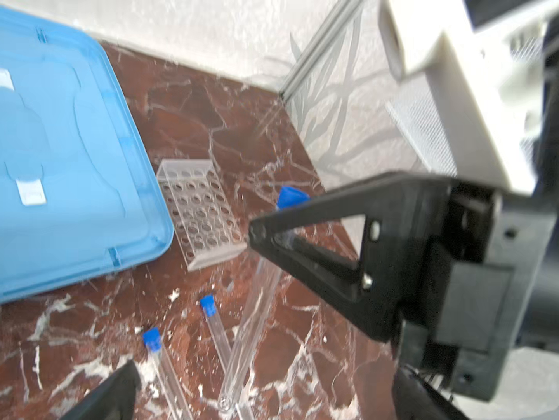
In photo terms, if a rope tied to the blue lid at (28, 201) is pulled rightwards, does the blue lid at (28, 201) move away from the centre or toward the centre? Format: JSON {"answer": "toward the centre"}
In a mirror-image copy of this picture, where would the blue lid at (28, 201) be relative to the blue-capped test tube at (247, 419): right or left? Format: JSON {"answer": "right"}
